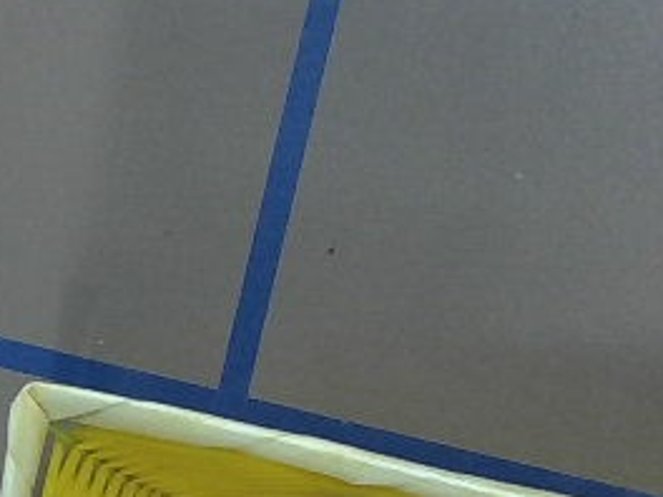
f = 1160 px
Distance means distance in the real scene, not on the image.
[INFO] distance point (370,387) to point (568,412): 6.2 centimeters
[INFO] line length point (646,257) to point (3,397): 21.4 centimeters
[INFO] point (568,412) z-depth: 36.6 centimeters
